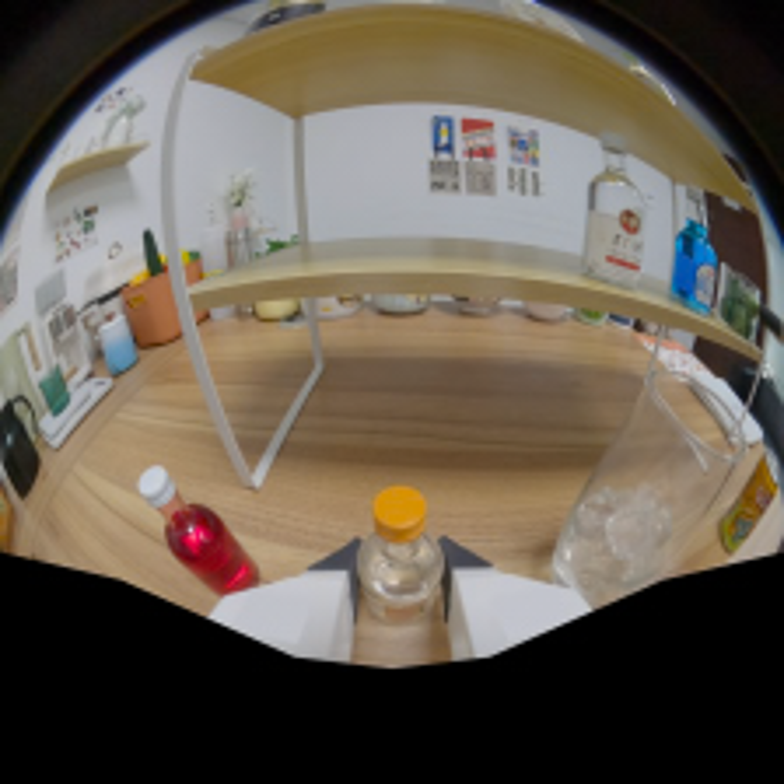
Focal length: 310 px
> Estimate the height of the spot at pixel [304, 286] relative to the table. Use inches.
approx. 6.0 inches
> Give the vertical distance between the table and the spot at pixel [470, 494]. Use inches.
approx. 0.0 inches
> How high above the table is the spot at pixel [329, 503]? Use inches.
approx. 0.0 inches
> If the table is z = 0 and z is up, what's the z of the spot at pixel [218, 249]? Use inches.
approx. 6.4 inches
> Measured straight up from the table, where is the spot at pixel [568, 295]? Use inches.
approx. 6.0 inches
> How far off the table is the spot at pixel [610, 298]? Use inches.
approx. 6.1 inches
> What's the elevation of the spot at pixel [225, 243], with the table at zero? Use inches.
approx. 6.8 inches
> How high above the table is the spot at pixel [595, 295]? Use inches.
approx. 6.1 inches
